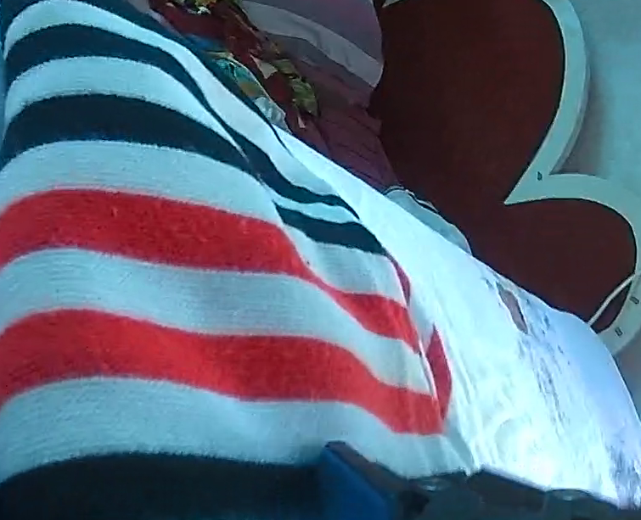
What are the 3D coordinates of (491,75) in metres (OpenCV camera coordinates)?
(0.428, -0.439, 1.446)

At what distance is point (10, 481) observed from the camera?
10.5 cm

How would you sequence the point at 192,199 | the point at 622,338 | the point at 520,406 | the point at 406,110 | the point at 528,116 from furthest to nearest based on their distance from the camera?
the point at 406,110 → the point at 528,116 → the point at 622,338 → the point at 520,406 → the point at 192,199

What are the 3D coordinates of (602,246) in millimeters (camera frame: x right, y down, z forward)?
(588, -36, 1214)

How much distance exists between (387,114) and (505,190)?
38.3 cm

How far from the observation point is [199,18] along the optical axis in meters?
1.105

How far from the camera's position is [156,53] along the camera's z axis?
200mm

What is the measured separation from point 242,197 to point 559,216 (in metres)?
1.231

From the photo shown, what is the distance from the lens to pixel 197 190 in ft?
0.550

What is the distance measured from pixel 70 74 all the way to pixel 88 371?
0.096 meters

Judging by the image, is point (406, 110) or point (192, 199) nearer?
point (192, 199)

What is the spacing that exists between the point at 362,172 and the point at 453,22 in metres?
0.531

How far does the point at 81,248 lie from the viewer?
0.452 feet

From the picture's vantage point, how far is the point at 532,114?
1.366 meters

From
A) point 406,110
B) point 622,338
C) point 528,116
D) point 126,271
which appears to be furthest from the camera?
point 406,110

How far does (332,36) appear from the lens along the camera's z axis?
1.262 m

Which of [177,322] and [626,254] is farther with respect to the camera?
[626,254]

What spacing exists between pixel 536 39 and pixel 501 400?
3.827ft

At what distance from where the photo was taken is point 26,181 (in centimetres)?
14.6

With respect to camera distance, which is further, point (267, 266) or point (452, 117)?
point (452, 117)

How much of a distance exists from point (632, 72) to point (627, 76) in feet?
0.052

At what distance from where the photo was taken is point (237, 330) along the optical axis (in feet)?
0.503

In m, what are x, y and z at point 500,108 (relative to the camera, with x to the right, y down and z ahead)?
(0.433, -0.353, 1.416)
